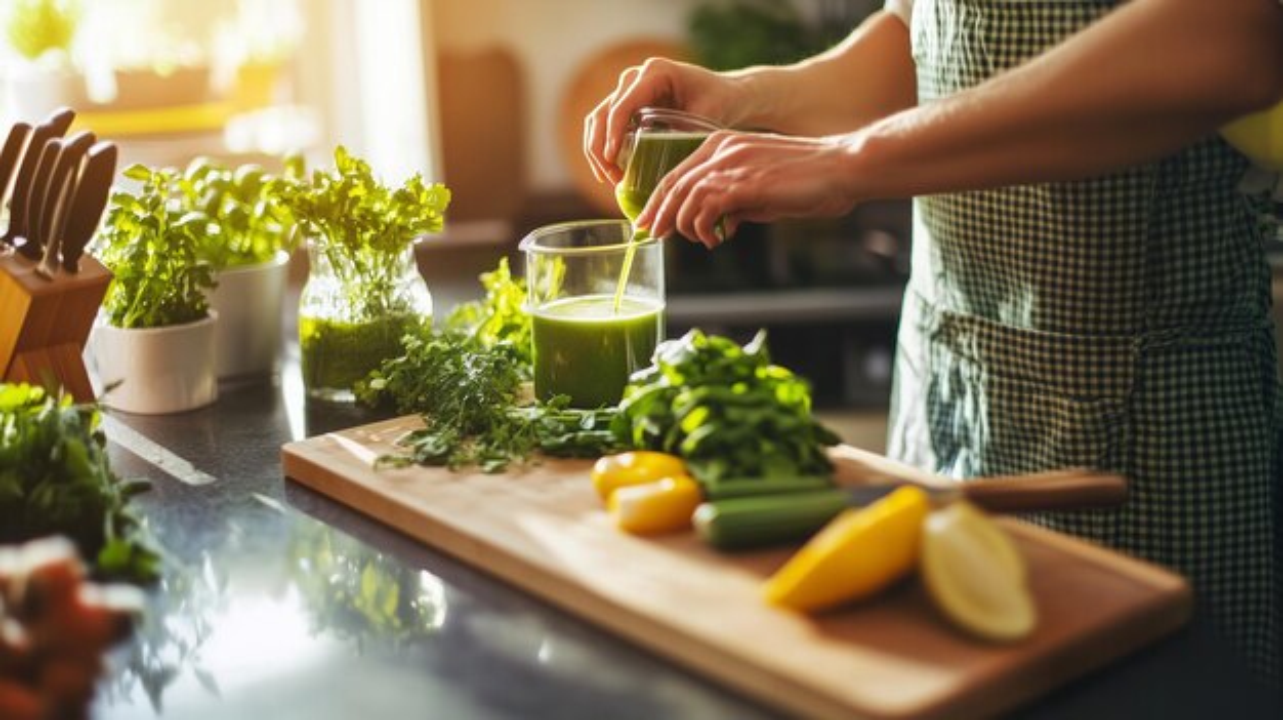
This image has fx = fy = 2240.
> Roughly how long would you say the glass vase with greens is? Measure in m. Leave out the unit.
0.18
> How far back from the lens is the drinking glass at (593, 308)? Measure in m. Leave out the unit.
1.66
> Tell me the width of the herb sprig on board at (724, 411) in the real world. Measure in m. Leave out the unit.
0.14
> narrower than 0.08 m, the chopped vegetable at (853, 554)?
yes
> I'm trying to tell which is farther from the camera, the chopped vegetable at (853, 554) or the glass vase with greens.
glass vase with greens
> I'm curious how wide the drinking glass at (593, 308) is. Measure in m. Leave out the unit.
0.10
